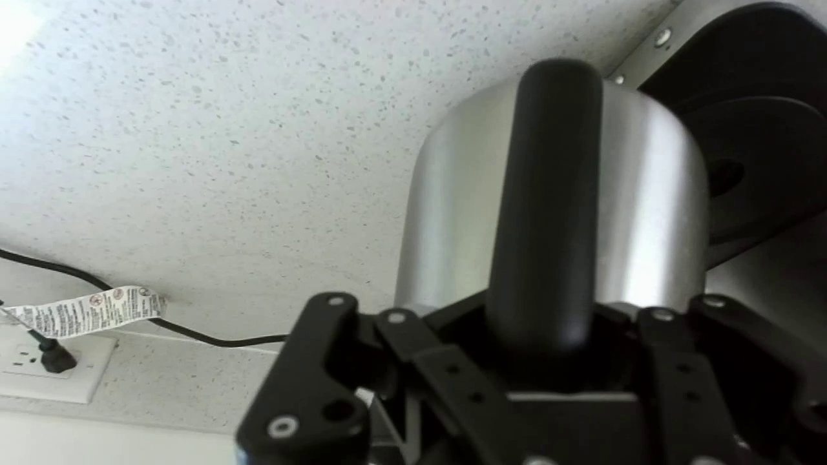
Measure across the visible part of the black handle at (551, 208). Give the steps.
True size: about 9.0 cm
Edges: (531, 363), (572, 60)
Size in pixels = sqrt((572 - 531)^2 + (363 - 60)^2) = 306 px
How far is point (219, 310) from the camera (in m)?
0.521
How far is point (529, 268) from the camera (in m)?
0.126
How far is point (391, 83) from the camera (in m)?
0.279
